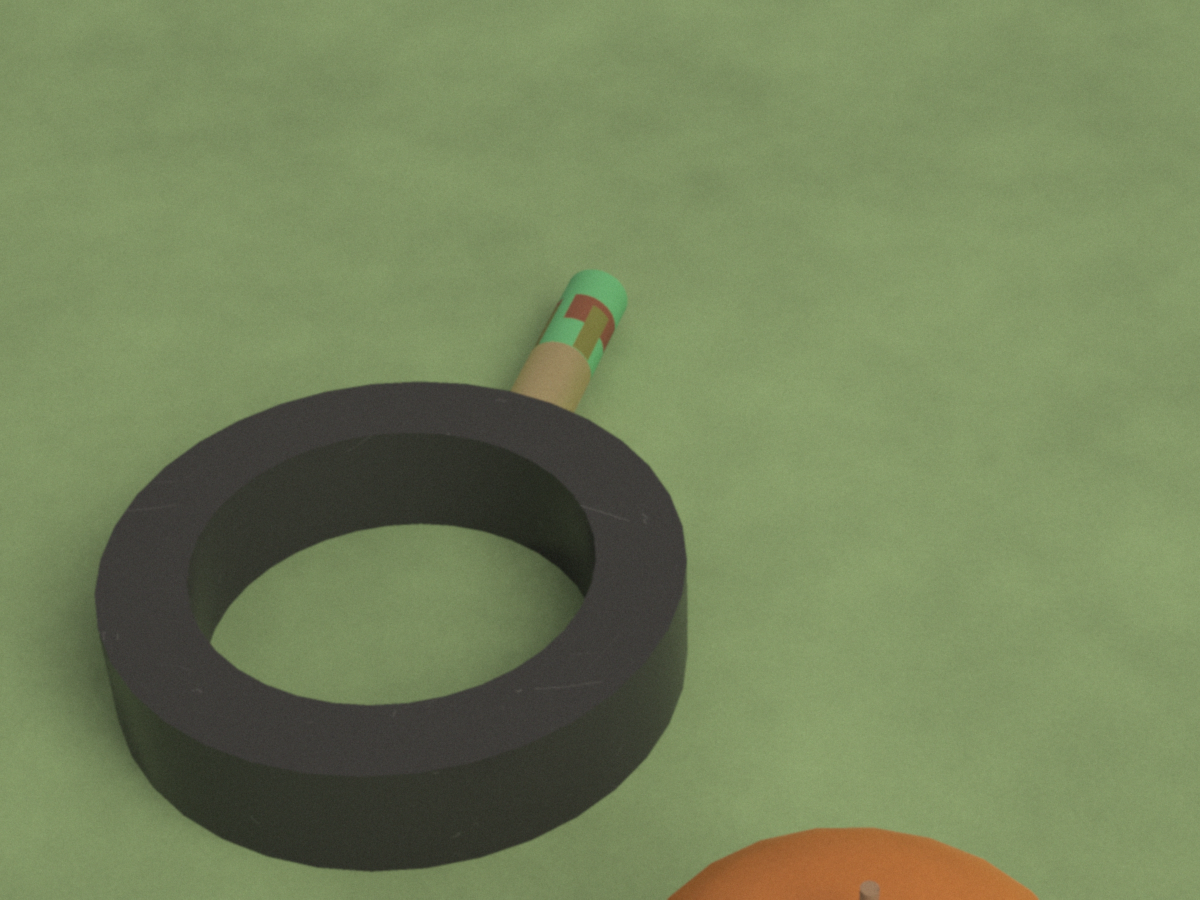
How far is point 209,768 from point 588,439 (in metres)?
0.10

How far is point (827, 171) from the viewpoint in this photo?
0.58 meters

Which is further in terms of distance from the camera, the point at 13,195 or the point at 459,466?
the point at 13,195

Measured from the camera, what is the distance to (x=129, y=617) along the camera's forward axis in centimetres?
42.2

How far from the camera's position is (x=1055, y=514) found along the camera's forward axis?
1.555 feet

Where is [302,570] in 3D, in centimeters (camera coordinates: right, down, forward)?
(-6.0, 2.4, 46.7)

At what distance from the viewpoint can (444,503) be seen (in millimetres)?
473

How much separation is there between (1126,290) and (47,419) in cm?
24.5

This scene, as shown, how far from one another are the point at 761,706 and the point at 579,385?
0.10 m

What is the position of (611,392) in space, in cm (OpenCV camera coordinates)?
(0.3, -1.3, 51.0)

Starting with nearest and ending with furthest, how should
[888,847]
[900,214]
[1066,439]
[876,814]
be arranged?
[888,847], [876,814], [1066,439], [900,214]

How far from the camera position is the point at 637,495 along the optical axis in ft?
1.46

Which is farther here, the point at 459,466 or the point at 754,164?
the point at 754,164

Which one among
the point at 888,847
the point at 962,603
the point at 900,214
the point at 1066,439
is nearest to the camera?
the point at 888,847

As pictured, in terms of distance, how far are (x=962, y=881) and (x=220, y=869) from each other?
0.489ft

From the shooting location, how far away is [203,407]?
1.673ft

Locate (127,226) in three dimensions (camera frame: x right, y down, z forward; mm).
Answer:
(-115, -55, 568)

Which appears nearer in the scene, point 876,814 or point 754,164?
point 876,814

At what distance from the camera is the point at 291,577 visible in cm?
46.6

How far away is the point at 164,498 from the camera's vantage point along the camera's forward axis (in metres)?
0.45

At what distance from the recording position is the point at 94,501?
48.6cm

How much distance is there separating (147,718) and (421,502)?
3.42 inches

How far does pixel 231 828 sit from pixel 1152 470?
205 millimetres
